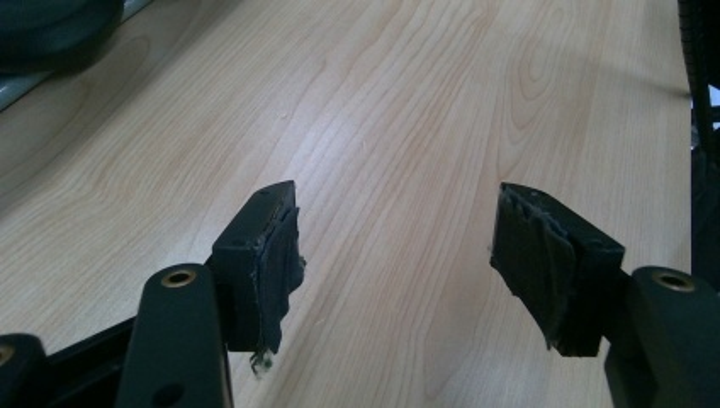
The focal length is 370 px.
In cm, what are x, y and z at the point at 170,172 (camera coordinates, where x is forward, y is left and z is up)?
(17.9, 9.3, 1.5)

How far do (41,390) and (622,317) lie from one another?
97 millimetres

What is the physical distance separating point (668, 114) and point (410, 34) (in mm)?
209

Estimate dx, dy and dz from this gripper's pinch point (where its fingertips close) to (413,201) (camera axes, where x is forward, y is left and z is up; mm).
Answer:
(89, -19, 3)

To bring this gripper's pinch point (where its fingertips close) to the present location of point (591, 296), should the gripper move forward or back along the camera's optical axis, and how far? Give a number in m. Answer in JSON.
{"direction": "back", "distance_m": 0.041}

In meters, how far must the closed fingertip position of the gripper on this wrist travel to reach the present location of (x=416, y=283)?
0.080

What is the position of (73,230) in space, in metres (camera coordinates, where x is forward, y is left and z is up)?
(0.159, 0.125, -0.011)

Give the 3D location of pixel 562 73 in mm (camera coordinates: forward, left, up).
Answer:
(276, -153, 98)

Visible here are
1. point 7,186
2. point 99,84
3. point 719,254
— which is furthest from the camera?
point 719,254

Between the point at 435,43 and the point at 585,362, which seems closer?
the point at 585,362

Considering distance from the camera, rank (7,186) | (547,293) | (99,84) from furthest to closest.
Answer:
(99,84) → (7,186) → (547,293)

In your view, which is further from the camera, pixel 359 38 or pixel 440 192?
pixel 359 38

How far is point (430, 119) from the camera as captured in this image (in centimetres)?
22.9

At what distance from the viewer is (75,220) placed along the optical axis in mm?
161

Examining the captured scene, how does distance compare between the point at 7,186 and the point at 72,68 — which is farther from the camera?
the point at 72,68

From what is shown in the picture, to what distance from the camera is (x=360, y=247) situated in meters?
0.183

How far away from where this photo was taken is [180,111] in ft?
0.642

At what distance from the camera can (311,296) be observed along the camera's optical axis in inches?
6.59

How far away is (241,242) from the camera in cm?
7.2

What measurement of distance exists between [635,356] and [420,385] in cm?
11.3

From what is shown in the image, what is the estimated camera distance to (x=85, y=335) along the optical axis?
0.470ft

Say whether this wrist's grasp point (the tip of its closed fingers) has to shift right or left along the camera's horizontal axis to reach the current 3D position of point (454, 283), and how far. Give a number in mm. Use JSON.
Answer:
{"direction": "right", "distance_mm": 37}

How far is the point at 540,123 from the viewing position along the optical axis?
24.8cm

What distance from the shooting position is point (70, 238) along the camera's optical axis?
0.157 m

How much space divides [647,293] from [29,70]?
238 millimetres

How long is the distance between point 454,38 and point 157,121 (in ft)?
0.676
